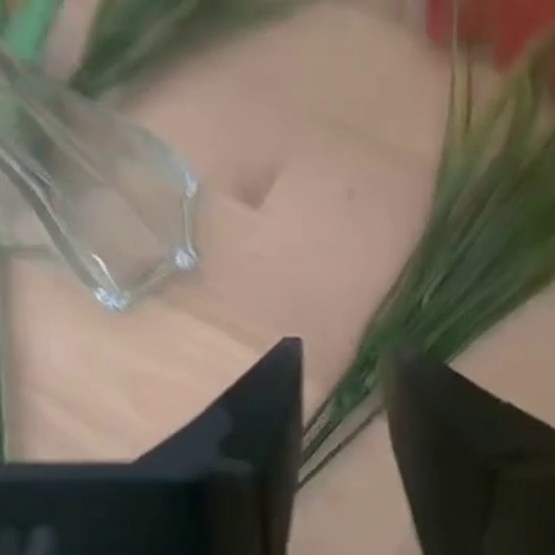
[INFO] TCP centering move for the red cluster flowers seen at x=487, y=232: right 5.4 cm, up 0.8 cm
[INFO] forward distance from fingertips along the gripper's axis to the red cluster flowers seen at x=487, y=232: 7.3 cm
